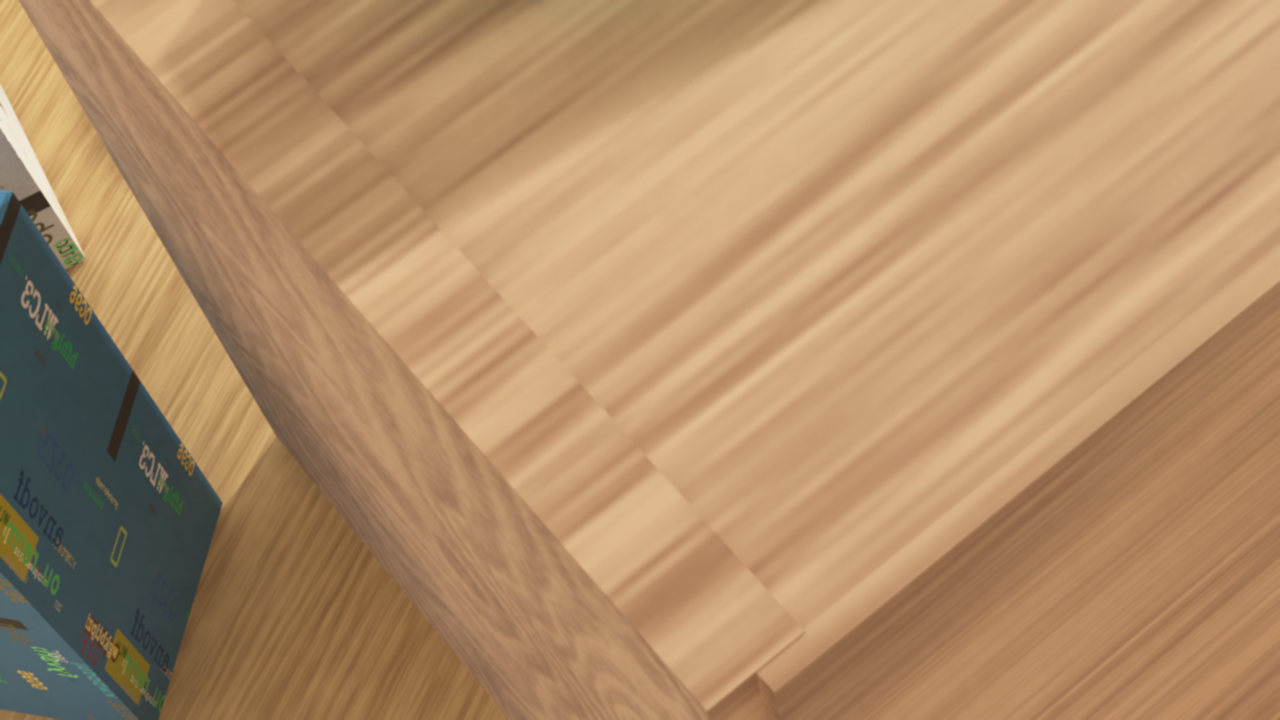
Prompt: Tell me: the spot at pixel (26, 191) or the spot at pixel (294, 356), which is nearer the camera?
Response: the spot at pixel (294, 356)

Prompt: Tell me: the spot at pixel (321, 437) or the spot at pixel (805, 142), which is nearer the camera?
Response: the spot at pixel (805, 142)

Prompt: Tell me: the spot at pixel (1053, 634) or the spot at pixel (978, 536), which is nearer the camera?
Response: the spot at pixel (978, 536)

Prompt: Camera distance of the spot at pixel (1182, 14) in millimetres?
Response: 342 mm

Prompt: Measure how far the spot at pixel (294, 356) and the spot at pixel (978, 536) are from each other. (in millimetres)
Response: 174 mm

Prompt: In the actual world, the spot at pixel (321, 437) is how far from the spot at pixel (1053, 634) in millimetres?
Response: 191 mm

